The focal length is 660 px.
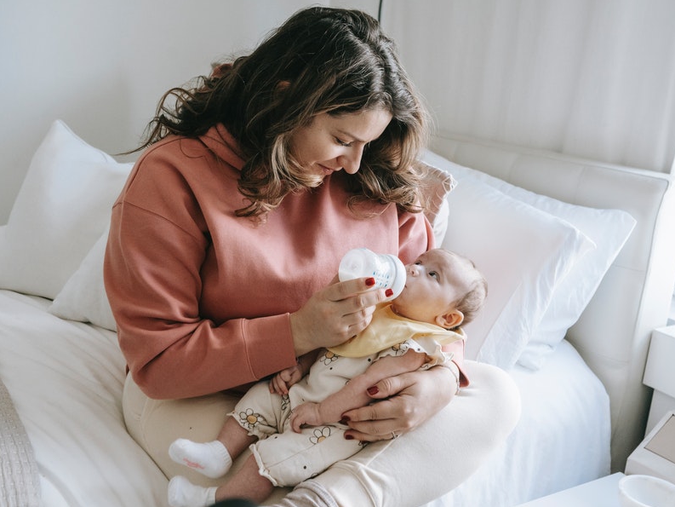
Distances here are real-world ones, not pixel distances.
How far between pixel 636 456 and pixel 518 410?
385 mm

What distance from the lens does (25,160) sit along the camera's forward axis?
7.91 feet

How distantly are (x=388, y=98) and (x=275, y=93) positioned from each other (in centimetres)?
20

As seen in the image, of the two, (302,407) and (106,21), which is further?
(106,21)

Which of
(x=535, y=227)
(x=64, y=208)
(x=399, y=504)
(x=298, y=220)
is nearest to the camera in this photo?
(x=399, y=504)

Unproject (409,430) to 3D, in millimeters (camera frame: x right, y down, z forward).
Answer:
(122, 303, 1122)

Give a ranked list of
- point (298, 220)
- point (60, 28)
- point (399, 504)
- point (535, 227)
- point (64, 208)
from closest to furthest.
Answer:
point (399, 504) < point (298, 220) < point (535, 227) < point (64, 208) < point (60, 28)

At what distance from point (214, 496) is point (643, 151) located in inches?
53.4

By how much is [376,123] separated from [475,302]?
1.26ft

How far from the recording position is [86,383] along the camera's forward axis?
1363 millimetres

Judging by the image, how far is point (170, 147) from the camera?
1182mm

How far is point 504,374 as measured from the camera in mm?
1316

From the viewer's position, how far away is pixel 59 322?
1649 millimetres

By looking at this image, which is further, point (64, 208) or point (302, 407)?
point (64, 208)

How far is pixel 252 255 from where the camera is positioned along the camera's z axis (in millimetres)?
1178

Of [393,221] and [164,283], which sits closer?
[164,283]

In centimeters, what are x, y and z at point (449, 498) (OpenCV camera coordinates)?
(21, 45, 121)

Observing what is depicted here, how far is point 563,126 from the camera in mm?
1876

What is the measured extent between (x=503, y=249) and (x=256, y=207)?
0.70 meters

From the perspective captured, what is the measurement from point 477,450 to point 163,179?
723 millimetres

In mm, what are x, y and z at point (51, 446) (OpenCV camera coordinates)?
(-485, 326, 1113)

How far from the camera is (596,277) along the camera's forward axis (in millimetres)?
1625

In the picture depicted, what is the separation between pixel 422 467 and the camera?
1087 millimetres
